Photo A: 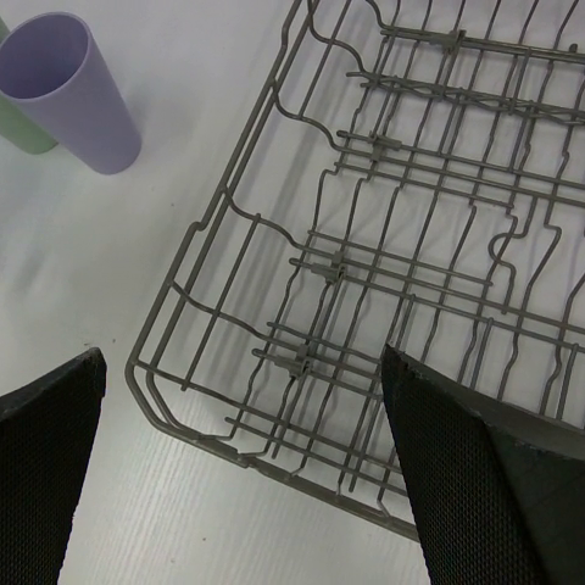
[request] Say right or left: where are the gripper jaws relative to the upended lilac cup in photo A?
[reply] Right.
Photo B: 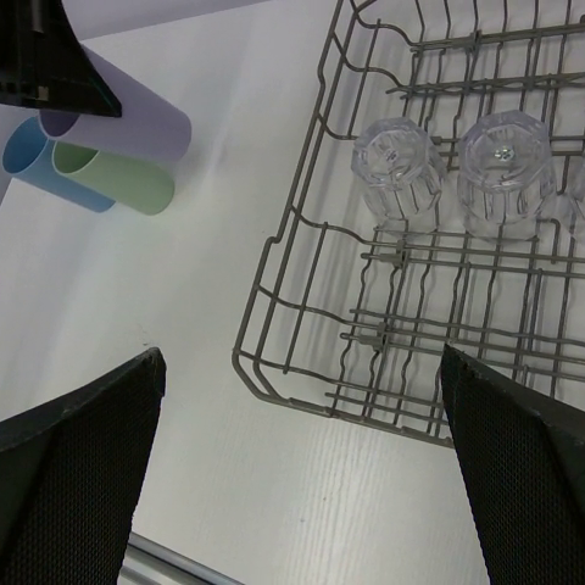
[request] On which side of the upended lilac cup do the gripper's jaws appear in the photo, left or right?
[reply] Right.
